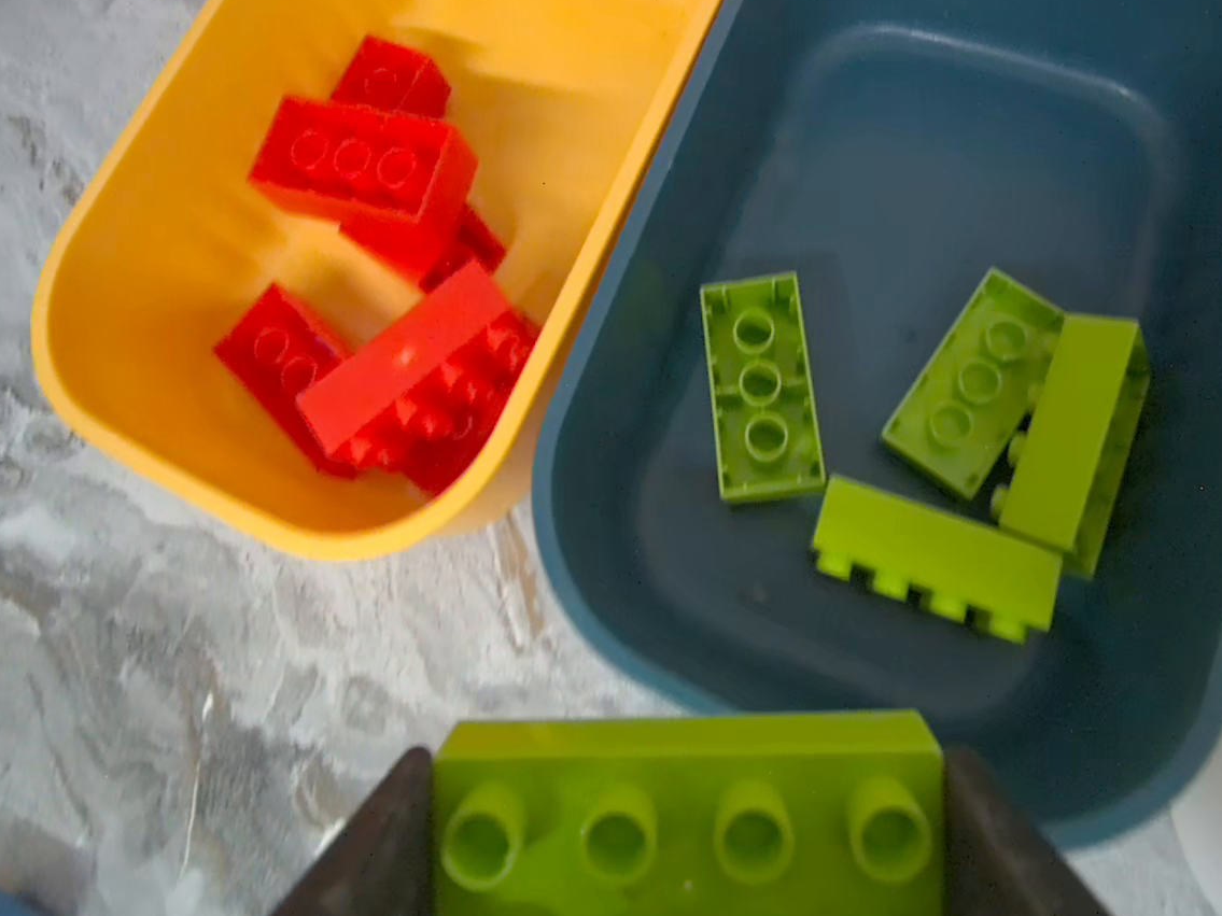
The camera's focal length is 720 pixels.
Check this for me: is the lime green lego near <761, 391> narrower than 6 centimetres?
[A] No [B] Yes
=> B
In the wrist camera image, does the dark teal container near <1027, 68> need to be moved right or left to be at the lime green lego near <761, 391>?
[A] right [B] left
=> B
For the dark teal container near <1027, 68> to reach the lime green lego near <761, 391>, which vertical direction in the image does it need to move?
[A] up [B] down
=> B
